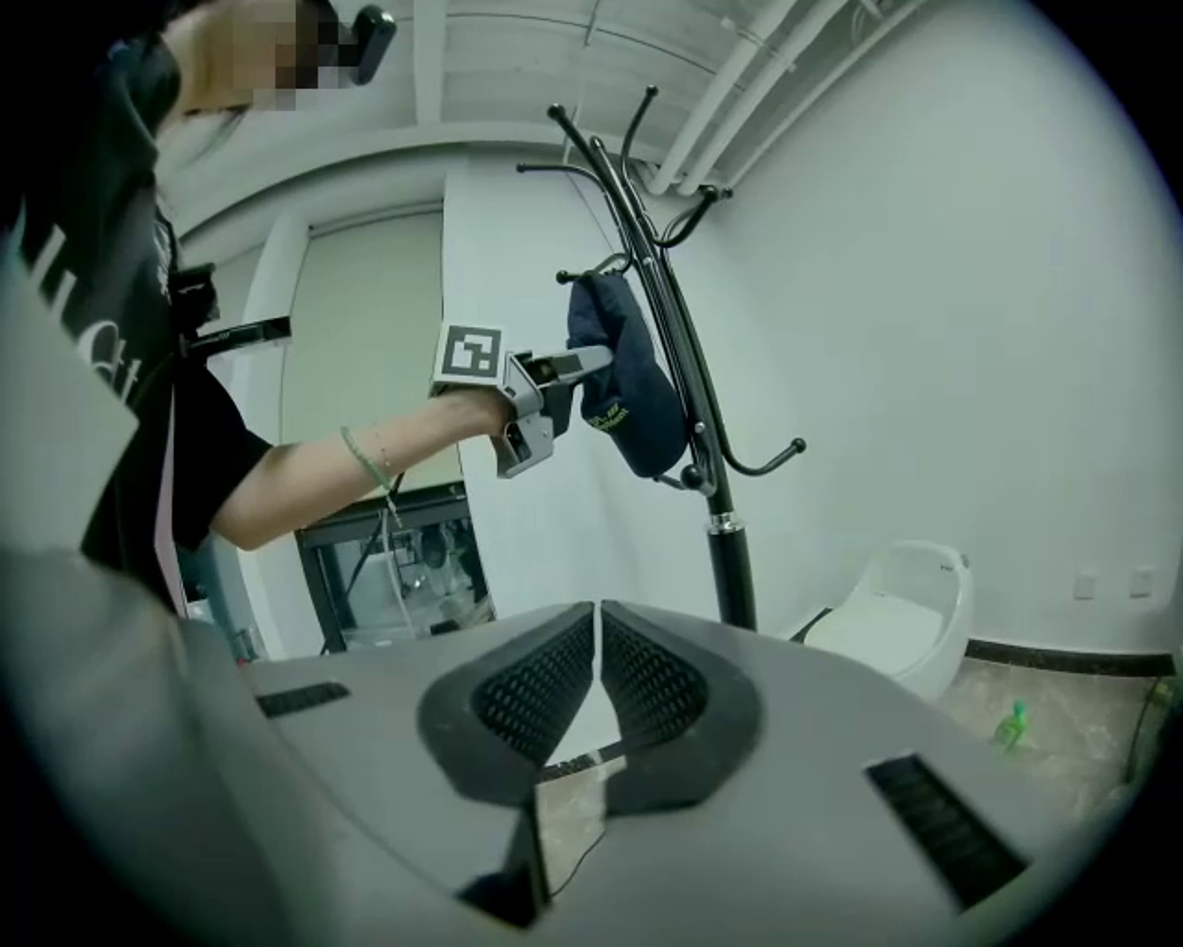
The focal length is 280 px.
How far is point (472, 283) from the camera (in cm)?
84.0
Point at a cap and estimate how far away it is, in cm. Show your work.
Location: (627, 391)
Edges: (583, 391), (655, 359)
Apparent size = sqrt((655 - 583)^2 + (391 - 359)^2) = 79 px
Real size ≈ 9.7 cm
Distance from the camera = focal length * real size / apparent size = 280 * 9.7 / 79 = 34.4 cm
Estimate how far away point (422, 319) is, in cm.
96.4
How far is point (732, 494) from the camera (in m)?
1.048
